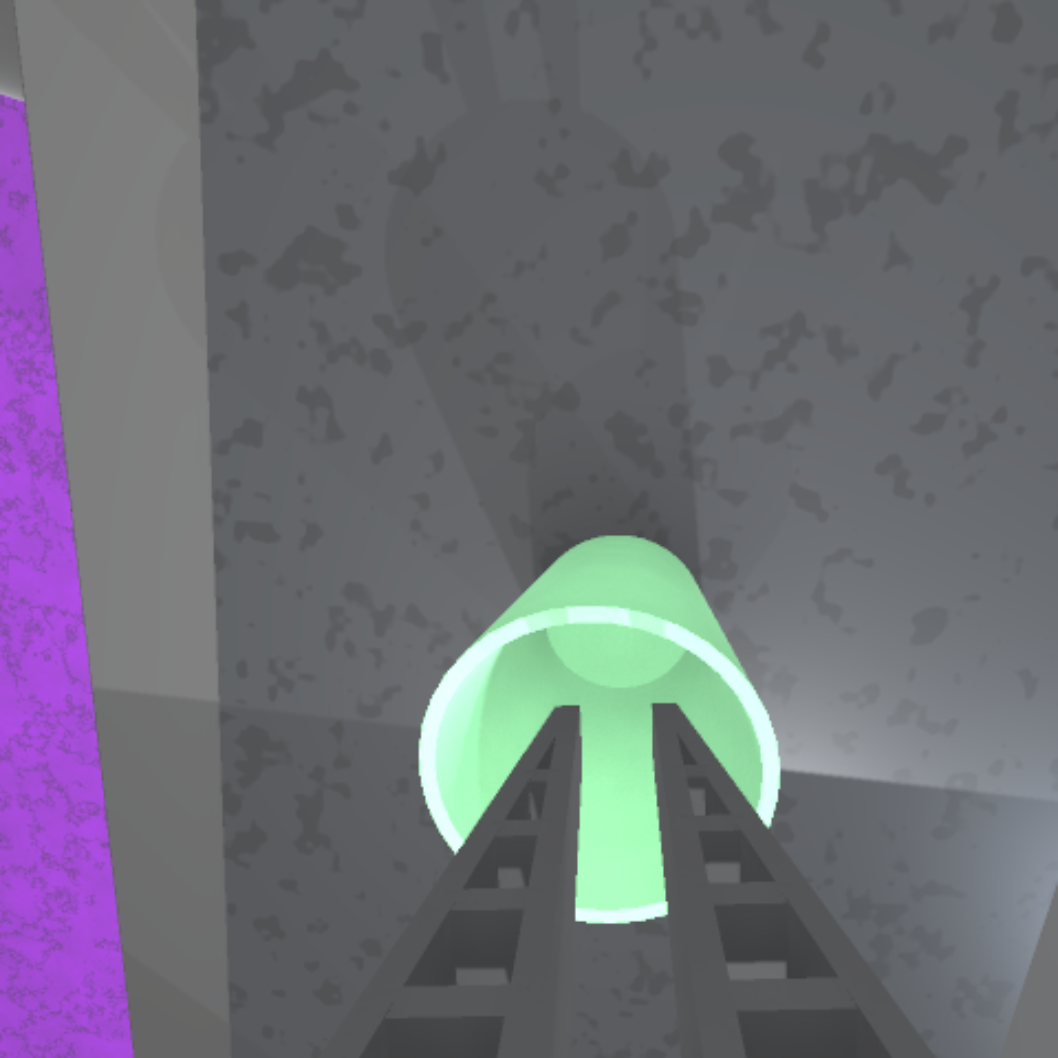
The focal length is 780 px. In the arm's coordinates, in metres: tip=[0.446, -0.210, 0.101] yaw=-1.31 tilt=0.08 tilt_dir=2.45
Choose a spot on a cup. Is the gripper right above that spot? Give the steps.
Cup: pixel (611, 710)
Going straight down, the gripper lands at: (634, 573)
Error right in the image ≈ -0.006 m
Error up in the image ≈ -0.035 m
Image right, in the arm's axes = (cos(yaw), sin(yaw)) = (cos(-1.31), sin(-1.31)) = (0.258, -0.966)
Image up, in the arm's axes = (-sin(yaw), cos(yaw)) = (0.966, 0.258)
Move = error right · image right + error up · image up = -0.006 · (0.258, -0.966) + (-0.035) · (0.966, 0.258) = (-0.035, -0.003) m
New position = tip + move = (0.446, -0.210) + (-0.035, -0.003) = (0.411, -0.213) m
Length of the move = √((-0.035)² + (-0.003)²) = 0.035 m
Lined up (within 0.02 m)? 0.035 ≥ 0.02, so no
